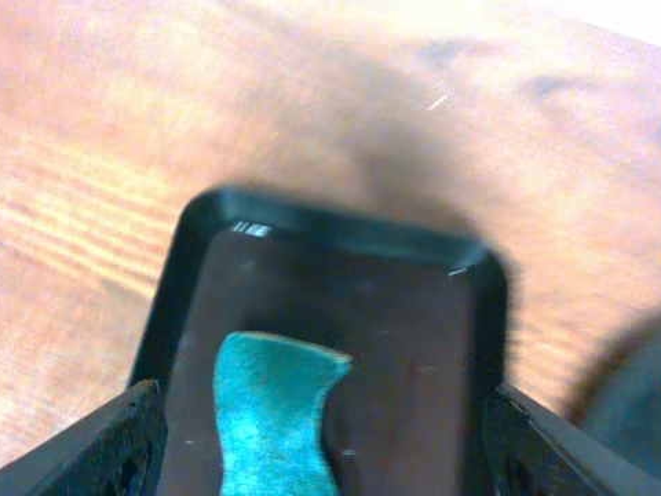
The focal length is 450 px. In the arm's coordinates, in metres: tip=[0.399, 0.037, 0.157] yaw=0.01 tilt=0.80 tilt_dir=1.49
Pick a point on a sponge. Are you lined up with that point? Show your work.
Sponge: pixel (277, 372)
Going straight down, the gripper lands at: (296, 407)
Gap right in the picture ≈ -0.011 m
Gap up in the picture ≈ 0.017 m
Picture right, in the arm's axes = (cos(yaw), sin(yaw)) = (cos(0.01), sin(0.01)) = (1.000, 0.010)
Picture up, in the arm's axes = (-sin(yaw), cos(yaw)) = (-0.010, 1.000)
Move = gap right × picture right + gap up × picture up = -0.011 × (1.000, 0.010) + 0.017 × (-0.010, 1.000) = (-0.011, 0.017) m
Goal = tip + move = (0.399, 0.037) + (-0.011, 0.017) = (0.388, 0.054) m
Distance to move = √((-0.011)² + 0.017²) = 0.02025 m
Lined up (within 0.02 m)? 0.02025 ≥ 0.02, so no
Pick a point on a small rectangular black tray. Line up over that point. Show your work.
Small rectangular black tray: pixel (372, 288)
Going straight down, the gripper lands at: (296, 407)
Gap right in the picture ≈ 0.046 m
Gap up in the picture ≈ 0.071 m
Picture right, in the arm's axes = (cos(yaw), sin(yaw)) = (cos(0.01), sin(0.01)) = (1.000, 0.010)
Picture up, in the arm's axes = (-sin(yaw), cos(yaw)) = (-0.010, 1.000)
Move = gap right × picture right + gap up × picture up = 0.046 × (1.000, 0.010) + 0.071 × (-0.010, 1.000) = (0.045, 0.071) m
Goal = tip + move = (0.399, 0.037) + (0.045, 0.071) = (0.444, 0.108) m
Distance to move = √(0.045² + 0.071²) = 0.084 m
Lined up before moving (within 0.02 m)? 0.084 ≥ 0.02, so no
